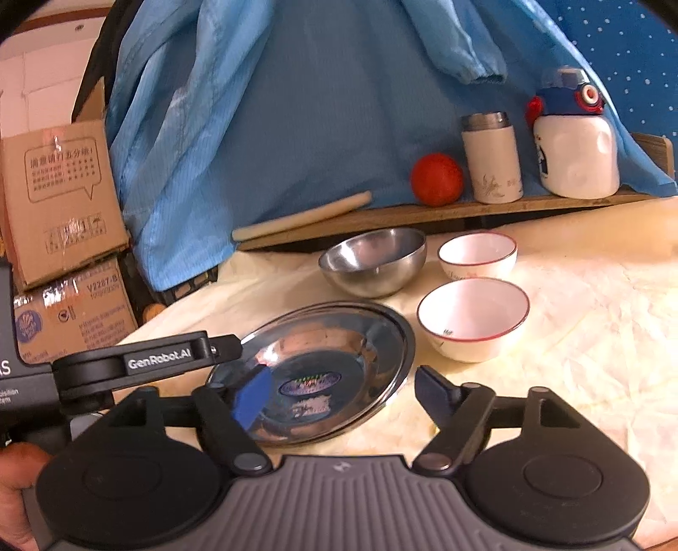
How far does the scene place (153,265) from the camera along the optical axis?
0.411 metres

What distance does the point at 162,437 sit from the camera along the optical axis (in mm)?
58

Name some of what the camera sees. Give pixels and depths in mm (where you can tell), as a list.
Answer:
- steel bowl (372, 262)
- cloth-covered counter (572, 339): 196 mm

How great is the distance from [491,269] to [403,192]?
20.6 centimetres

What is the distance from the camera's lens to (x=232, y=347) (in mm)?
189

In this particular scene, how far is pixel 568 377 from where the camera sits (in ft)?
0.556

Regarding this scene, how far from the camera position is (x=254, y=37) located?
30.0 centimetres

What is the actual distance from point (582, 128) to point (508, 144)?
96 mm

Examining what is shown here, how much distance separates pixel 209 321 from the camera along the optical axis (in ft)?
1.328

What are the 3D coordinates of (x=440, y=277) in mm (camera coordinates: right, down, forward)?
(112, -20, 351)

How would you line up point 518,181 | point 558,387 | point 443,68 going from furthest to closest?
point 518,181, point 443,68, point 558,387

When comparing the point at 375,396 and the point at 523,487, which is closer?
the point at 523,487

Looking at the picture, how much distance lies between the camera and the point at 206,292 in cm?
47.2

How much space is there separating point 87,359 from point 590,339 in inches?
12.45

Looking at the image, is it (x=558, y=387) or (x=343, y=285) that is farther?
(x=343, y=285)

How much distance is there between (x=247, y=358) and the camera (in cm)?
26.6

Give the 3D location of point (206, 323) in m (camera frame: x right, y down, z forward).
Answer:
(-0.188, 0.040, 0.400)

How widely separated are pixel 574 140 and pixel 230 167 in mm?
493
